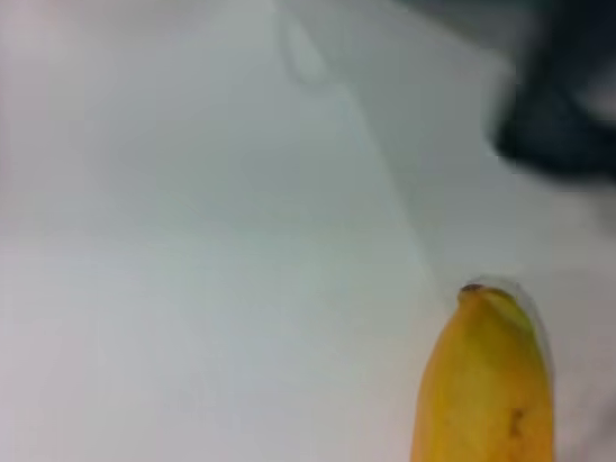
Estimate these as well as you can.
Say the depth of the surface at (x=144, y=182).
18.3 cm
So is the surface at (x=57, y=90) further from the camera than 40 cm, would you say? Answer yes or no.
no
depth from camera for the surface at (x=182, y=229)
18.3 cm
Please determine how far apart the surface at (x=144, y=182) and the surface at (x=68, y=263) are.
3.0 cm
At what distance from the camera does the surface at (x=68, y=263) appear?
18.4 cm
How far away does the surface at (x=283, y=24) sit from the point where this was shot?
18.3 cm
